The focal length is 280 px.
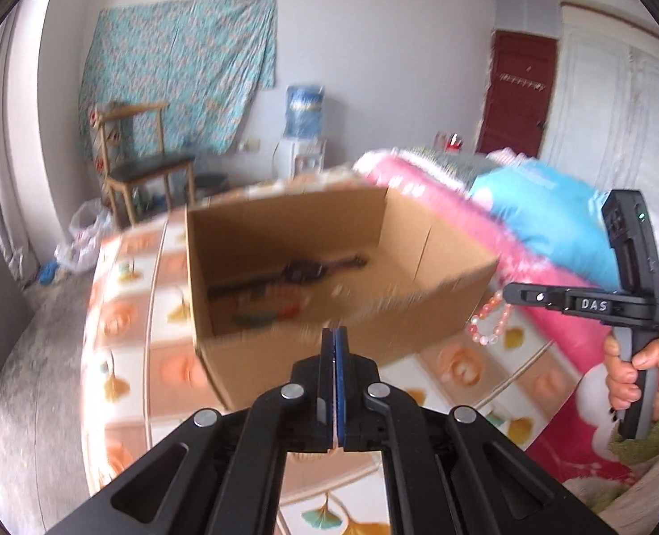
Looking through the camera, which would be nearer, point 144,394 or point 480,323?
point 144,394

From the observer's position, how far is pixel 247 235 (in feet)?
1.166

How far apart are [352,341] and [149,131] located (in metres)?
1.882

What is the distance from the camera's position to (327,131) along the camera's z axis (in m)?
1.934

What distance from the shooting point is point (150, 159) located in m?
1.119

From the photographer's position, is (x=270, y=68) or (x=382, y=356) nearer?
(x=382, y=356)

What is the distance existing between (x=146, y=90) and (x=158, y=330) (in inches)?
69.49

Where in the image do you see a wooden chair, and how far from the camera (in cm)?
[141,167], 101.5 cm

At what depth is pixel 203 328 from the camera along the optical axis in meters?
0.191

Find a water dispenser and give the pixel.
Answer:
(304, 118)

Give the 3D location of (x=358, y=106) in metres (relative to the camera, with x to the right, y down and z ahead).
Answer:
(0.226, -1.278, 1.902)

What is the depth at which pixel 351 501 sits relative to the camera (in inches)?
6.30

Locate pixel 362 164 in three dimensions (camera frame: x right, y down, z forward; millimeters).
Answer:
(103, -327, 824)

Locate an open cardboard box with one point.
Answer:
[436,328]

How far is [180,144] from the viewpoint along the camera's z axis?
59.23 inches

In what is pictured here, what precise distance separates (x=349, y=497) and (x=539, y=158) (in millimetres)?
2985

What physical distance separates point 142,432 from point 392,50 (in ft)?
8.318

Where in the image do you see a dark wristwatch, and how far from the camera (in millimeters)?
(302, 272), 365 millimeters

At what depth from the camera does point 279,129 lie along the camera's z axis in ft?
5.811

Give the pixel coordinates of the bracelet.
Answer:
(490, 323)

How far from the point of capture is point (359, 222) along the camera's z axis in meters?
0.429

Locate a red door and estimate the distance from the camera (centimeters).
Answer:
[517,96], 190.7 centimeters

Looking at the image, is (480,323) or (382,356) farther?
(480,323)
